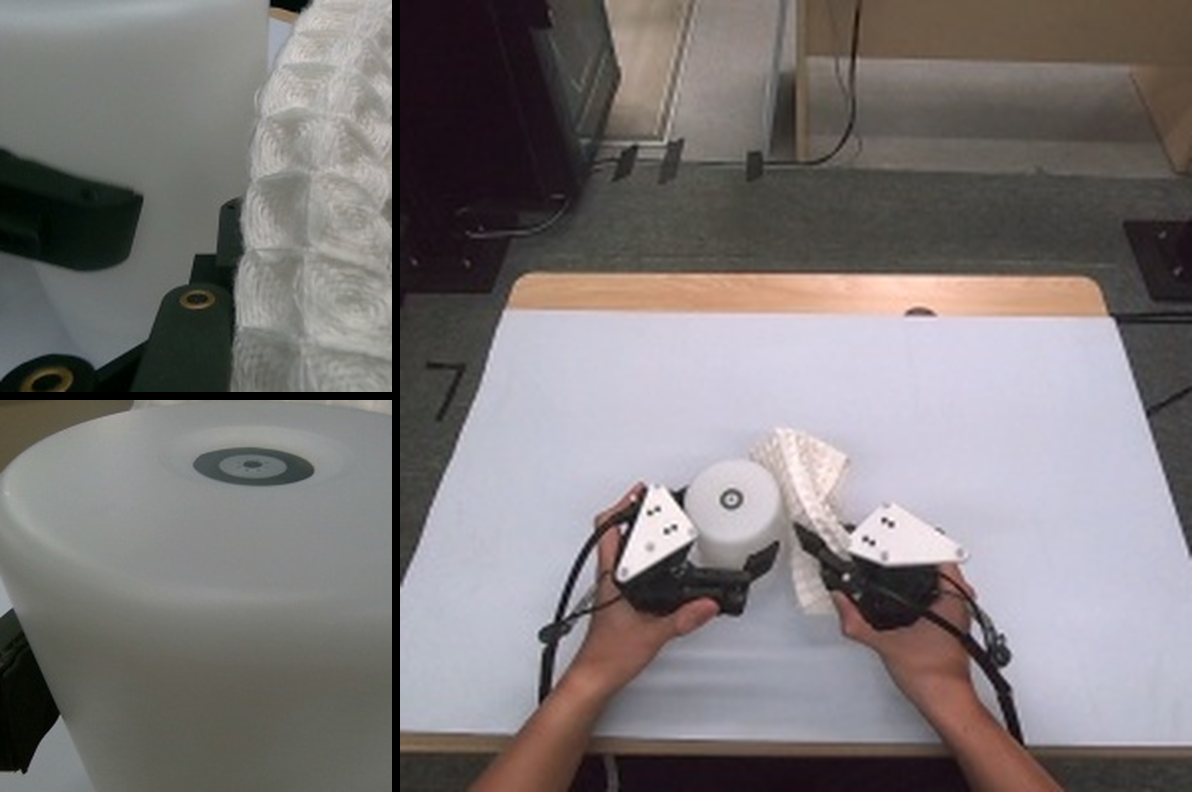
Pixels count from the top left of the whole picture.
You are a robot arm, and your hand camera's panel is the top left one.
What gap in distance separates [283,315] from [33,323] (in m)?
0.17

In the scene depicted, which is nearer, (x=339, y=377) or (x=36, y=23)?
(x=339, y=377)

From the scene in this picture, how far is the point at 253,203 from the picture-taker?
0.247ft

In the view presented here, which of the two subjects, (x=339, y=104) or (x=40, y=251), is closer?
(x=339, y=104)

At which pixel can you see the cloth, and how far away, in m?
(335, 269), 0.065 m

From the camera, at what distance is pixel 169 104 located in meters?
0.11

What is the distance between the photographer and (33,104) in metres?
0.11

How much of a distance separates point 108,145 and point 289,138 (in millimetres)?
52

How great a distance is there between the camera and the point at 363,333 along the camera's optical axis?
0.06 m

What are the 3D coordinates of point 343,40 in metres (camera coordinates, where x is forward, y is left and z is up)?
(0.090, -0.031, 0.033)

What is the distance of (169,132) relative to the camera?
116 mm

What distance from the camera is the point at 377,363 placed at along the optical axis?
5.8 centimetres

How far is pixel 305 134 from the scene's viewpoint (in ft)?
0.26

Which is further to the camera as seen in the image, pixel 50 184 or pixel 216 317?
pixel 50 184

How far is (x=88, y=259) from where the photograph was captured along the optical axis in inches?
4.36

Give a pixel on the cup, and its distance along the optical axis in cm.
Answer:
(126, 98), 10.7 cm

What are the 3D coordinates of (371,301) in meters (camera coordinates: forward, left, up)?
(0.063, -0.027, -0.016)

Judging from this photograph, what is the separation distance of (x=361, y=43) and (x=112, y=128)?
0.06 metres

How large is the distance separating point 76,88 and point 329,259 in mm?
71
